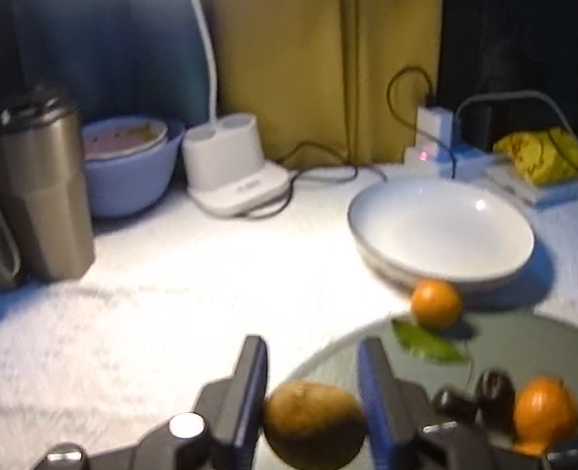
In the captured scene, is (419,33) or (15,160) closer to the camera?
(15,160)

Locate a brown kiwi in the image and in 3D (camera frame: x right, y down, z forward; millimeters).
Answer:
(315, 424), at (6, 44, 90)

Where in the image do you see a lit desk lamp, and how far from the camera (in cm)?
(233, 177), 45.8 cm

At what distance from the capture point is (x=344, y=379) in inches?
9.87

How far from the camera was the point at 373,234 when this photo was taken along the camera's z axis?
37.5 centimetres

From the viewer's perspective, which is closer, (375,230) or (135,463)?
(135,463)

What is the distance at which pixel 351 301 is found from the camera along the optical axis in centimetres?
31.4

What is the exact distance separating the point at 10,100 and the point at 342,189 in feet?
1.195

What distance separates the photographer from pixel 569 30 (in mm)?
515

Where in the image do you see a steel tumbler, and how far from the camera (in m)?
[42, 184], 0.281 m

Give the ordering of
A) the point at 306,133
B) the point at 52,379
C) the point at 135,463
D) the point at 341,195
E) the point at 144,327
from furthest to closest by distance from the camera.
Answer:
1. the point at 306,133
2. the point at 341,195
3. the point at 144,327
4. the point at 52,379
5. the point at 135,463

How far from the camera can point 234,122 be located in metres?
0.460

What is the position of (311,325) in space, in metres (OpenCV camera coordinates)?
(0.016, 0.066, 0.294)

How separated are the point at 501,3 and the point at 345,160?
0.348 metres

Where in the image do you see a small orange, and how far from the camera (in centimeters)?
(436,303), 26.9 centimeters

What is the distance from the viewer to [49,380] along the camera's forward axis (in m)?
0.244

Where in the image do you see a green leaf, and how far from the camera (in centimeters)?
(426,343), 26.8 centimeters

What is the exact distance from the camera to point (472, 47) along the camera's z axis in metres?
0.507

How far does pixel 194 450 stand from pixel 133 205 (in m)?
0.378

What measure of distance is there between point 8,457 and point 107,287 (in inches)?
6.75

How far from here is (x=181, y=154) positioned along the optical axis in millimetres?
469

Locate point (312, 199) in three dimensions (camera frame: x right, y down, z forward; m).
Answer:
(0.026, -0.040, 0.459)

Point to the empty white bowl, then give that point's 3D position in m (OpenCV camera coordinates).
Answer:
[441,231], at (0.149, -0.004, 0.384)
